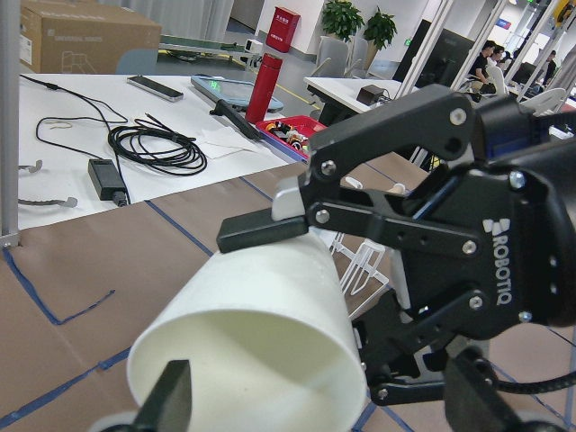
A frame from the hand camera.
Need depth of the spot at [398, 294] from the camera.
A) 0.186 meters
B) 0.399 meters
A
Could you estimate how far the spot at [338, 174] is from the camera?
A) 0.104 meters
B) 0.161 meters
B
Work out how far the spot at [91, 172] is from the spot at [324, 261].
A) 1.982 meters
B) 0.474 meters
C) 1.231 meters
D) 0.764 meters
D
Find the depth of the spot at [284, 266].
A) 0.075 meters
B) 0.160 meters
B
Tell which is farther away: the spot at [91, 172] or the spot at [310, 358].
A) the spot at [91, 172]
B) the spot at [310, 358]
A
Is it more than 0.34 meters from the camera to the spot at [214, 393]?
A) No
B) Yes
A
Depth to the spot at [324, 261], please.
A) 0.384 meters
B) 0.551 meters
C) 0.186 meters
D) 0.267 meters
C
